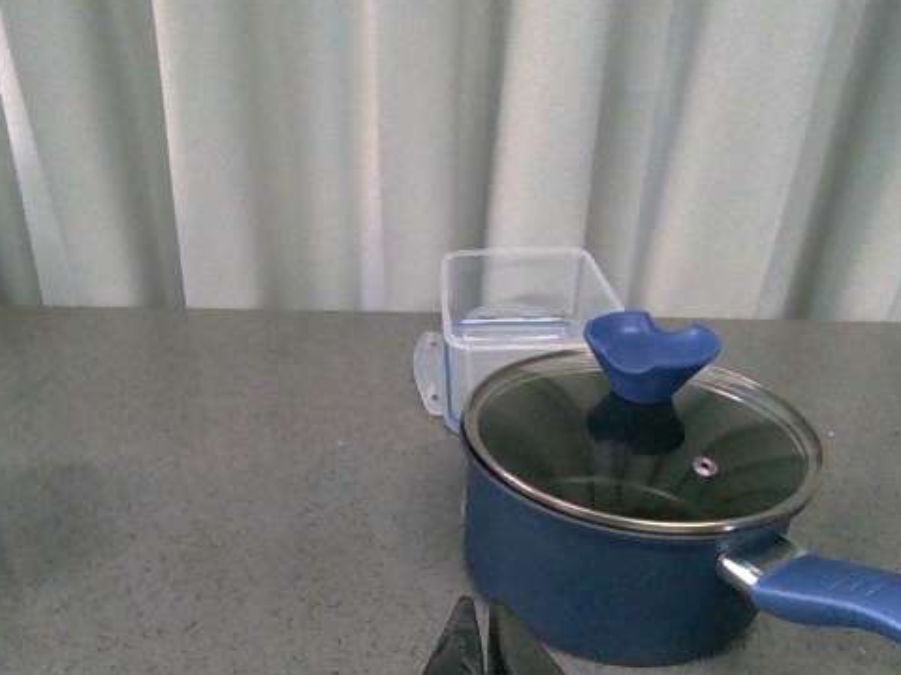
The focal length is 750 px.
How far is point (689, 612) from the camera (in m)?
0.33
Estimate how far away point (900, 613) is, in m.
0.25
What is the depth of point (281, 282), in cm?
77.2
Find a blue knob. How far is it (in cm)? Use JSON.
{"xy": [648, 360], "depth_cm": 34.0}
